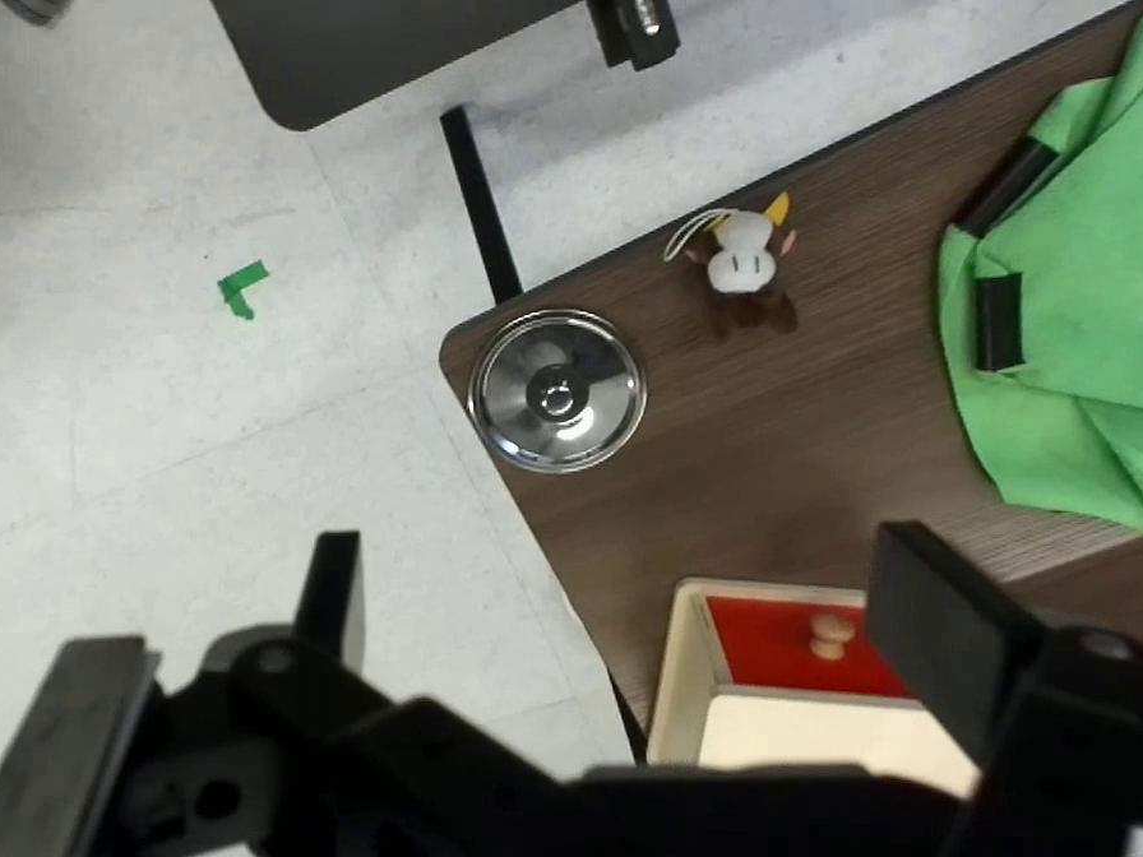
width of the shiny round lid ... 0.094 metres
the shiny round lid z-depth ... 0.527 metres
